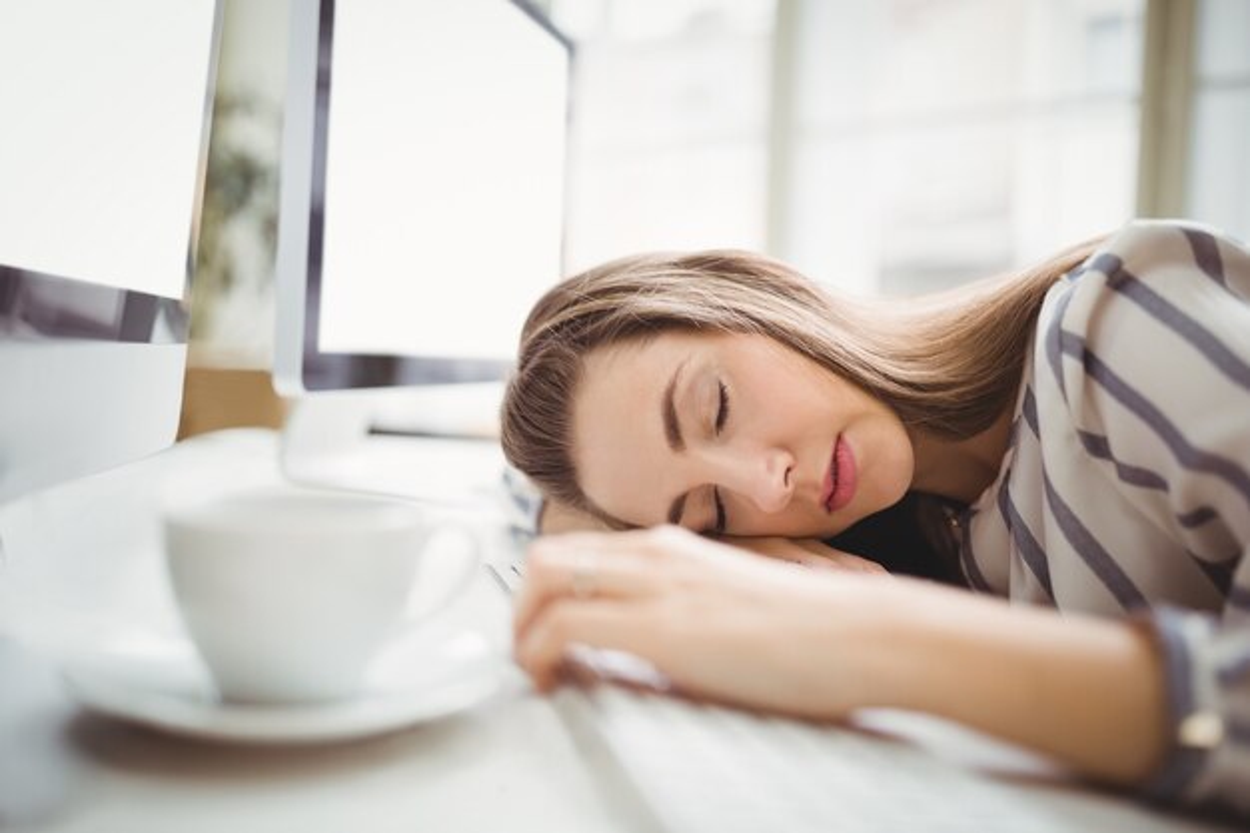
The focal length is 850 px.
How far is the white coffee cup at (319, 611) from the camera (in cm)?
29.2
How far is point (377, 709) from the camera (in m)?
0.303
